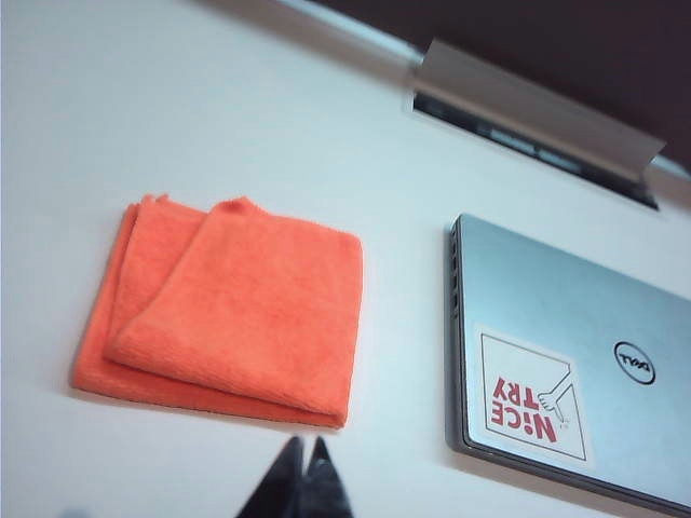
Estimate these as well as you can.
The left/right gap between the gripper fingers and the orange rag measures 7 centimetres left.
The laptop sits 35 centimetres from the gripper's fingertips.
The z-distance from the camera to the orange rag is 31 centimetres.
